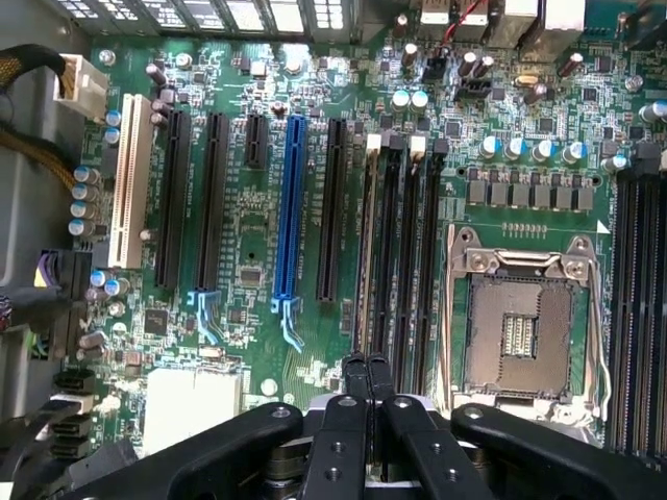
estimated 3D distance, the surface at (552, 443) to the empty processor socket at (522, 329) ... 12 centimeters
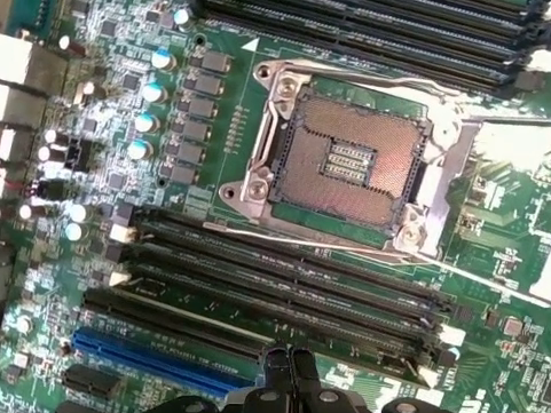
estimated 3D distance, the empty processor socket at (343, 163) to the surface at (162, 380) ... 13 centimeters
